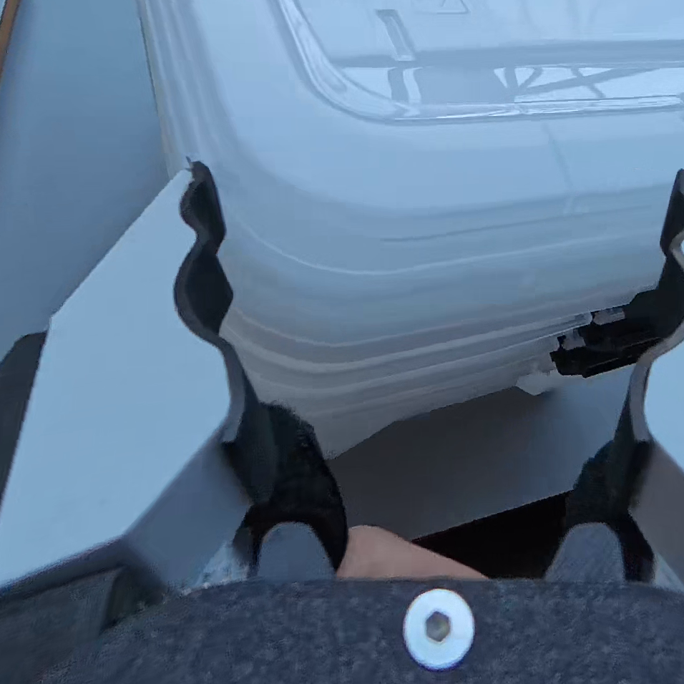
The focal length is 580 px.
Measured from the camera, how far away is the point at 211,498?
0.07 m

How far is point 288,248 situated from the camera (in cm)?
13.4

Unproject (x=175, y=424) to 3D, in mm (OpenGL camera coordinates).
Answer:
(-20, -9, -80)

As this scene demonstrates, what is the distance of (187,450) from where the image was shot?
0.08 m

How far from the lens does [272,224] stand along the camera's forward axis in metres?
0.13

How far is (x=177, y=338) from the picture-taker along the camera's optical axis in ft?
0.30

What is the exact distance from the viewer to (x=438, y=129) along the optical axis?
13.5 centimetres

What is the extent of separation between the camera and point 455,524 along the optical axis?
54.9 centimetres

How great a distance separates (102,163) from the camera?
0.64 metres

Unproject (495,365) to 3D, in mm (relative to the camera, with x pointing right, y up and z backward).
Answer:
(63, -8, -233)

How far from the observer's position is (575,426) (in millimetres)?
600
